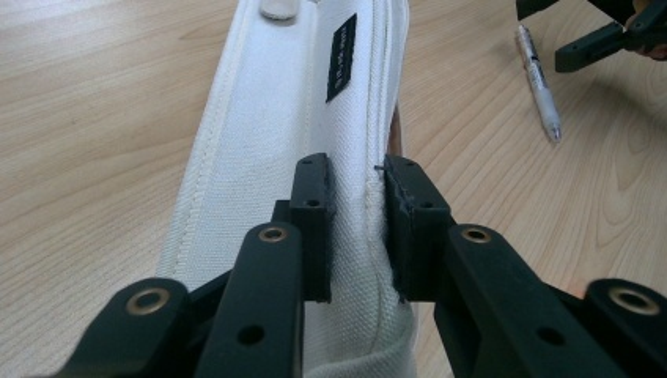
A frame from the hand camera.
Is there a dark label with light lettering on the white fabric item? Yes, there is a dark label with light lettering on it.
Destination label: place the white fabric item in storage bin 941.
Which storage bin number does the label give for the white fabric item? The label gives storage bin 941.
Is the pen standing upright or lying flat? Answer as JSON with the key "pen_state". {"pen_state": "lying flat"}
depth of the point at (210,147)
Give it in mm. 180
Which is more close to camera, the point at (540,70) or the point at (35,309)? point at (35,309)
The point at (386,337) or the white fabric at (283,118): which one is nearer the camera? point at (386,337)
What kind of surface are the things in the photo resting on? They are resting on a light surface with a wood-grain pattern.
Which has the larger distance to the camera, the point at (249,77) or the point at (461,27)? point at (461,27)
